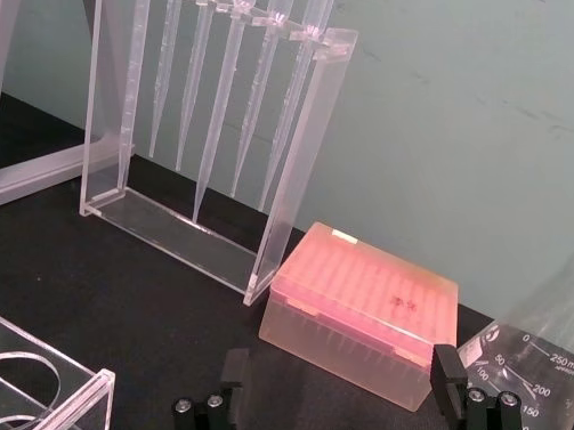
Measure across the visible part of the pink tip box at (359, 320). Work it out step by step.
Actual size ≈ 8.8 cm
Endpoints: (334, 373), (391, 255)
Size in the image = √((391 - 334)² + (373 - 255)²) = 131 px
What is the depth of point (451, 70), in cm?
58.5
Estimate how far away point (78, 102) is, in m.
0.829
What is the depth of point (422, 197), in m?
0.670
